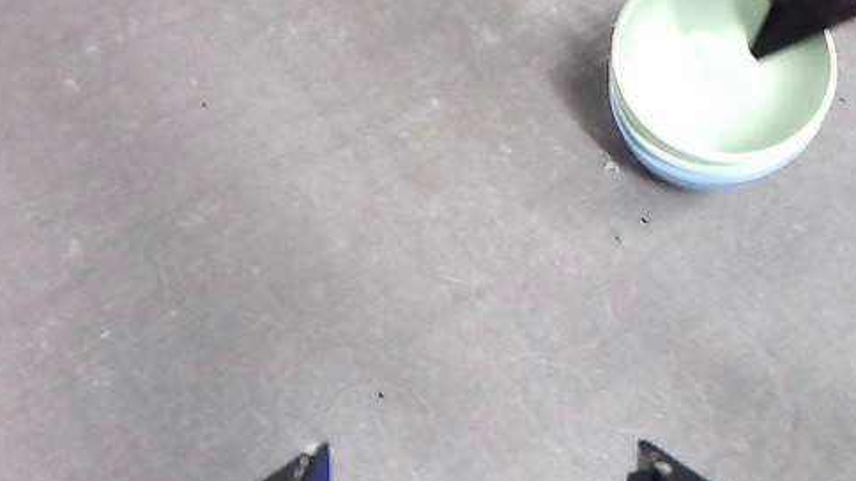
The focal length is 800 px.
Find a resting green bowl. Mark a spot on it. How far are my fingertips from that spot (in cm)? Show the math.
Where the fingertips would meet: pixel (481, 470), depth ~ 13.3 cm
Resting green bowl: pixel (722, 105), depth ~ 53.8 cm
Forward = object depth - fingertip depth = 53.8 - 13.3 = 40.5 cm
Right of the fingertips ~ 16.1 cm
Down from the fingertips ~ -16.3 cm
Total distance = sqrt(forward**2 + right**2 + down**2) = sqrt(40.5**2 + 16.1**2 + (-16.3)**2) = 46.5 cm
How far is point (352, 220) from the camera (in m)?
0.527
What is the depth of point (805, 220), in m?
0.561
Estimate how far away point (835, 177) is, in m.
0.578
